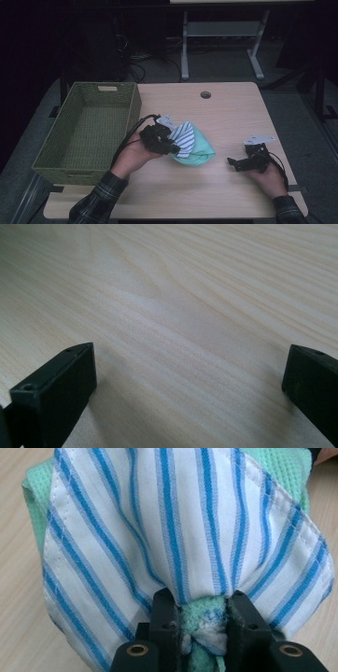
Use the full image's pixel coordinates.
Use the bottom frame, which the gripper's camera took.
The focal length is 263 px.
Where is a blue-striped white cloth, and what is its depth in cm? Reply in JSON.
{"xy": [184, 526], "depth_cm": 8.5}
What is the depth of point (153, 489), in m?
0.08
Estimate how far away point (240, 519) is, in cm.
8.9
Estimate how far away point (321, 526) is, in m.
0.28
